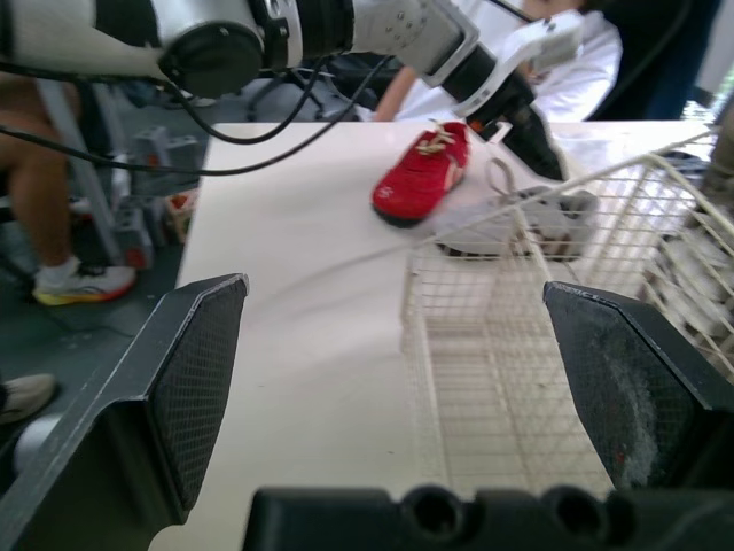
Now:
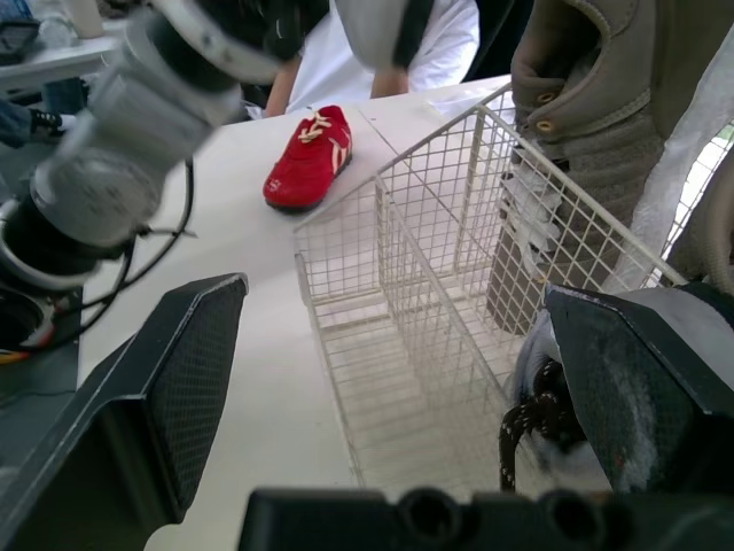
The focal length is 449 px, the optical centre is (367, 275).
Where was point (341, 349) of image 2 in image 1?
[429, 382]
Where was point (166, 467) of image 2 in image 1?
on the gripper
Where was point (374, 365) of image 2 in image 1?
[463, 409]
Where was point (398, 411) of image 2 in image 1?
[483, 468]
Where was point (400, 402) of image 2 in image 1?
[487, 458]
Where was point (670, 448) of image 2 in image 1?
on the gripper
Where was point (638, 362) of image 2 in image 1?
on the gripper
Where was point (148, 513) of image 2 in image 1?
on the gripper
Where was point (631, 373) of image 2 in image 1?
on the gripper
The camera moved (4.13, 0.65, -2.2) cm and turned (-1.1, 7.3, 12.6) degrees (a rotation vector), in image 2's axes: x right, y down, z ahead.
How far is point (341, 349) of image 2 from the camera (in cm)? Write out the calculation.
In image 1: (429, 382)
Lens distortion: small
Corrected for the turn = (429, 382) rotated by (1.1, -7.3, -12.6) degrees = (392, 362)
Parallax in x = 392 - 341 = 51 px
Pixels from centre = 392 - 367 = 25 px
Depth = (focal length · move right - pixels from centre · move ahead) / parallax = (449 · 4.13 - 25 · (-2.2)) / 51 = (1854.37 - (-55)) / 51 = 1909.37 / 51 = 37.4 cm
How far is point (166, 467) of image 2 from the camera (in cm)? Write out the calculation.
In image 1: it moves with the camera, so can't triangulate
Estimated depth ≈ 6.3 cm
